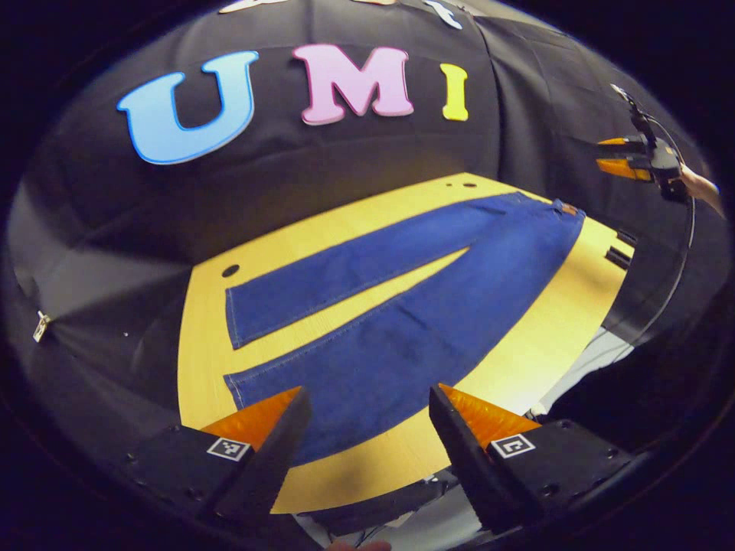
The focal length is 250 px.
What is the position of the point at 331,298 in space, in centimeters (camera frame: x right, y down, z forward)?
(-6.3, 4.7, 43.0)

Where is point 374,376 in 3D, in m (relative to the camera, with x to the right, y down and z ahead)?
(0.008, 0.144, 0.286)

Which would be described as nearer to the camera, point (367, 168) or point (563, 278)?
point (563, 278)

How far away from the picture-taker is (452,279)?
0.410 meters

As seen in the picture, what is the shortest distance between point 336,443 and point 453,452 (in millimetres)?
200

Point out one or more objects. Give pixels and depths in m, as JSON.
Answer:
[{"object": "blue denim jeans", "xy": [404, 306], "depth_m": 0.378}, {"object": "yellow wooden table", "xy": [550, 337], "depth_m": 0.276}]

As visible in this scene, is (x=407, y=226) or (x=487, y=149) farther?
(x=487, y=149)

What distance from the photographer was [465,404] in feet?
0.345

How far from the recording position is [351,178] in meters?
0.680

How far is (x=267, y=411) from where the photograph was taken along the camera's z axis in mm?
101

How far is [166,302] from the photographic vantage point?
0.510 metres

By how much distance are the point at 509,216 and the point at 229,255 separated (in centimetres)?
78.0

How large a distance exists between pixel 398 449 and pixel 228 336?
34.4cm

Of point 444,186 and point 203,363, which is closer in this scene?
point 203,363

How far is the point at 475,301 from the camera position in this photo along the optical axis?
360mm

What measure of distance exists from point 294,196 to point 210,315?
0.417 m

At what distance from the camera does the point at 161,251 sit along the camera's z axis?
1.594 feet

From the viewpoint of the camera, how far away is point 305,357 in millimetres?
321
